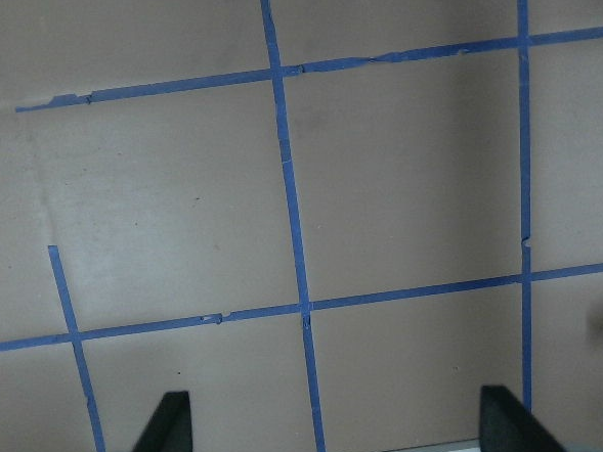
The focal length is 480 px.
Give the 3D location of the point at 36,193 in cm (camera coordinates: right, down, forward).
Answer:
(-26.2, -3.2, 46.8)

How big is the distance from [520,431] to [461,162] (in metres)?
0.393

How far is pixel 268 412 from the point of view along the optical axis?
533 millimetres

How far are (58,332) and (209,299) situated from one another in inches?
6.46

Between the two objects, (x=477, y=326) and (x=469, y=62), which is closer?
(x=469, y=62)

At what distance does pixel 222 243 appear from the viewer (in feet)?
1.600

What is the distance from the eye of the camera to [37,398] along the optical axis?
20.35 inches

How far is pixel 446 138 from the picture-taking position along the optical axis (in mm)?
474

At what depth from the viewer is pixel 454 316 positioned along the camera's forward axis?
0.517m

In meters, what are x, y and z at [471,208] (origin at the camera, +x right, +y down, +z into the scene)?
(0.174, -0.018, 0.490)

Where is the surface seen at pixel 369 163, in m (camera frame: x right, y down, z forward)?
(0.067, -0.063, 0.475)

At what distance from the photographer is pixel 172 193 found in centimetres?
47.4

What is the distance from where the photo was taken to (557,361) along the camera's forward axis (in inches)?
21.03

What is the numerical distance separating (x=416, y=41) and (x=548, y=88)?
0.139 m

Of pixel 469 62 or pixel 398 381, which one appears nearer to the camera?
pixel 469 62

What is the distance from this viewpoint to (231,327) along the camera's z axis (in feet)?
1.668

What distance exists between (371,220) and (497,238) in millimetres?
134

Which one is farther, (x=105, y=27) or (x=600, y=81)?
(x=600, y=81)

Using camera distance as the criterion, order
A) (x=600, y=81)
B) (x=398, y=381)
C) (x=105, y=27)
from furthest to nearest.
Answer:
(x=398, y=381) → (x=600, y=81) → (x=105, y=27)

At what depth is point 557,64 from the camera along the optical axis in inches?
18.20

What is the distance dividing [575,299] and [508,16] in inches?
11.93

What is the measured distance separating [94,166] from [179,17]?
0.535ft

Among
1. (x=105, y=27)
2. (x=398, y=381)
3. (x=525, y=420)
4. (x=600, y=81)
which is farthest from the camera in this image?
(x=398, y=381)
